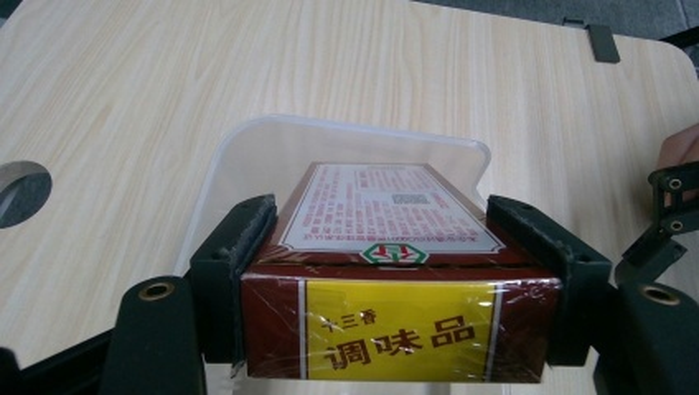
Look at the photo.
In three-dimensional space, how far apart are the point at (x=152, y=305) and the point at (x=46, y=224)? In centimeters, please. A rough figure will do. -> Best guess: 23cm.
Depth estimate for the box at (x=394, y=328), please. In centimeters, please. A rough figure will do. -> Approximately 7cm.
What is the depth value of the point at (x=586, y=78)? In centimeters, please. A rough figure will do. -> Around 31cm.
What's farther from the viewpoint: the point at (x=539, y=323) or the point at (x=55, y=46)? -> Farther: the point at (x=55, y=46)
